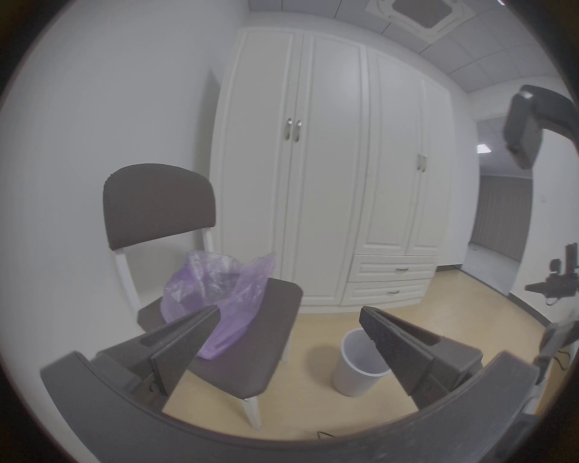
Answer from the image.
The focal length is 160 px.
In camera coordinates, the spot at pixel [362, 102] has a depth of 63.6cm.
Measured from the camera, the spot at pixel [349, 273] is 88.0cm away.
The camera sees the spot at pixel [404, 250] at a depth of 86.9cm.
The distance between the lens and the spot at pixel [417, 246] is 86.9cm.
